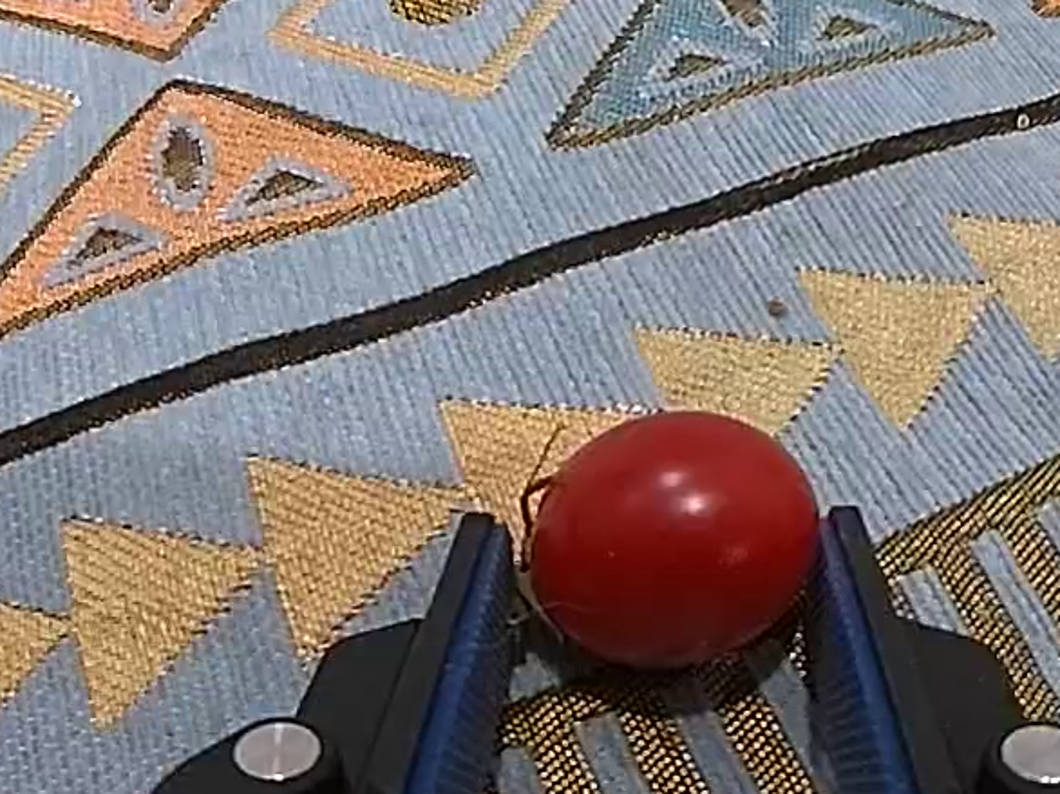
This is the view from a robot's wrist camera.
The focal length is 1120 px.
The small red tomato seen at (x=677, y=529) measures 2.9 centimeters across.
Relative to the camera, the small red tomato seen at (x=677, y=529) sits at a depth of 10.9 centimeters.
